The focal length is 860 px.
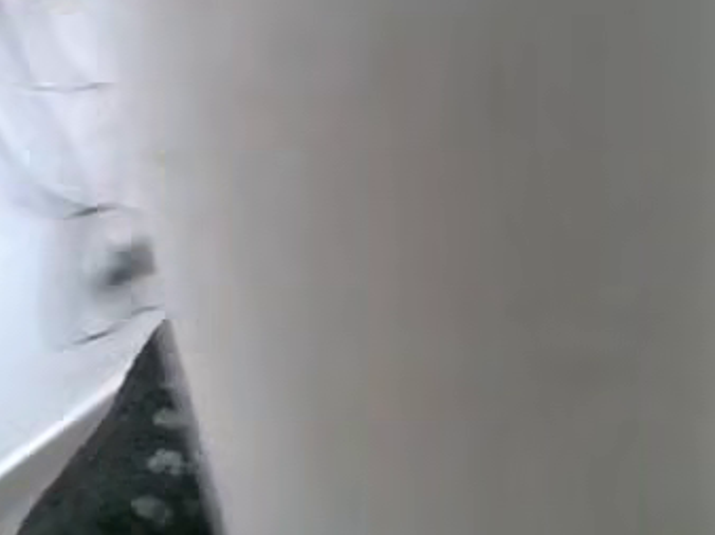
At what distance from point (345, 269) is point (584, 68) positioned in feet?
0.063

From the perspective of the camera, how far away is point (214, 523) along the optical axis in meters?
0.062

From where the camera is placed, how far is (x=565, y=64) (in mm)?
49

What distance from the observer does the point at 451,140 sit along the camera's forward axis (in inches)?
1.99

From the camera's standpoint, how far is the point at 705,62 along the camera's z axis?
0.049 metres

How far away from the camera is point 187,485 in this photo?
2.49 inches

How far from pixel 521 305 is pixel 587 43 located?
0.016 metres

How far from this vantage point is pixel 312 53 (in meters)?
0.050

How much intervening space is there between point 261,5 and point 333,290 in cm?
1.8

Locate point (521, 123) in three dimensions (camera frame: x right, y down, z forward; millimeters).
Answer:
(10, -9, 50)

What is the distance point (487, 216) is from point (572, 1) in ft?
0.044

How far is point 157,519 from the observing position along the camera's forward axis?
6.2cm

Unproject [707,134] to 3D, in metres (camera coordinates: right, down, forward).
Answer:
(0.021, -0.008, 0.050)

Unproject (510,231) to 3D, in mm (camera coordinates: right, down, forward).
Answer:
(9, -2, 52)

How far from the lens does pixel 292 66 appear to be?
0.167 ft

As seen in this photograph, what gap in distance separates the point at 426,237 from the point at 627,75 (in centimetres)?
1.5

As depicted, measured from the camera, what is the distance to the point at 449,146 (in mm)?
51
